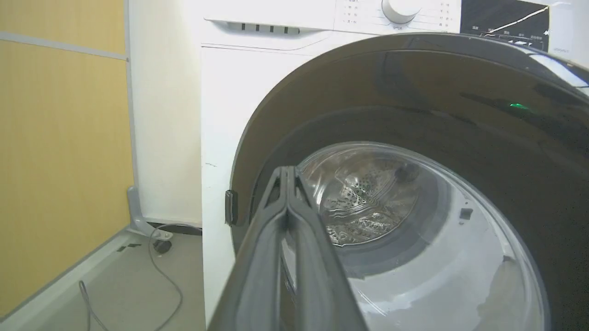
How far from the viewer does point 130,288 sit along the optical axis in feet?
2.533

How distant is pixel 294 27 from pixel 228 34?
0.104 meters

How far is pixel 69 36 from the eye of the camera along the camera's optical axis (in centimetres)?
62.9

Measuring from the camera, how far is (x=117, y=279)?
2.634 feet

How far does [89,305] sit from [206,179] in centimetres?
72.7

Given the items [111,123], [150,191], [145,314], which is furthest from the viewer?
[150,191]

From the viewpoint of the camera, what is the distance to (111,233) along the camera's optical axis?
35.04 inches

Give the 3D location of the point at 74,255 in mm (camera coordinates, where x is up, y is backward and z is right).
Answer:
(-334, -736, -746)

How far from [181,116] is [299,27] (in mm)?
765

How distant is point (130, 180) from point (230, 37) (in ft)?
2.963

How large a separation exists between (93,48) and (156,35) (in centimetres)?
23.1

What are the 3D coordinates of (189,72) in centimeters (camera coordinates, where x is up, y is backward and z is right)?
(34.3, -89.8, -41.4)

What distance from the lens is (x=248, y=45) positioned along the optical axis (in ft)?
1.164

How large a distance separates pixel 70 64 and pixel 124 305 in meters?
0.772

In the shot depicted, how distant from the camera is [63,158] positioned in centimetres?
66.6

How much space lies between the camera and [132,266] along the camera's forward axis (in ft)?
2.856

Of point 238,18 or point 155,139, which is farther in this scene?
point 155,139

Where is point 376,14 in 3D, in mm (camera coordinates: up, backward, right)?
(218, -335, 126)

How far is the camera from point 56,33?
595mm

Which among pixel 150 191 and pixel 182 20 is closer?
pixel 182 20

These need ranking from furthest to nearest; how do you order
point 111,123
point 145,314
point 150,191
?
1. point 150,191
2. point 111,123
3. point 145,314

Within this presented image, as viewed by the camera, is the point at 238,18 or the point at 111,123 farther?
the point at 111,123

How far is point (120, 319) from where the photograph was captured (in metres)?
0.659
